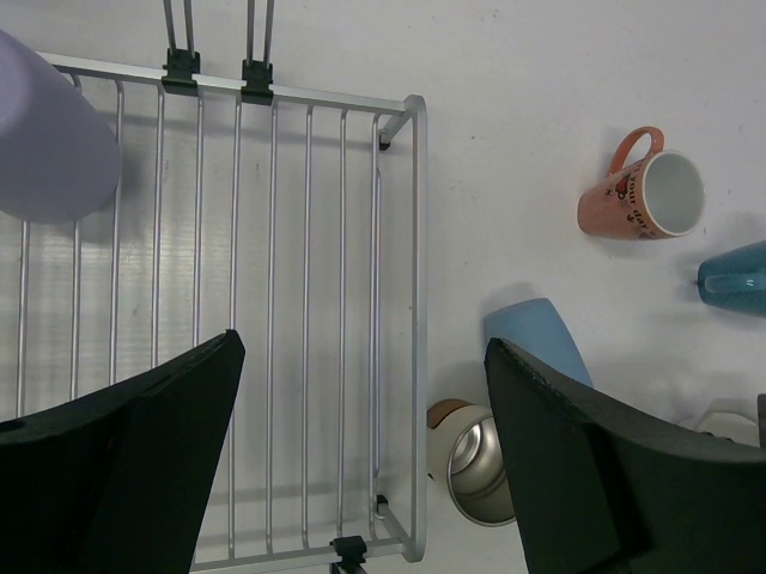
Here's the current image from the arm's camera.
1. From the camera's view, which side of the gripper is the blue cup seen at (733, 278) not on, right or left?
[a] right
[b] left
b
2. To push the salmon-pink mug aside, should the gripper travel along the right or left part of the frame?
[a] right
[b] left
a
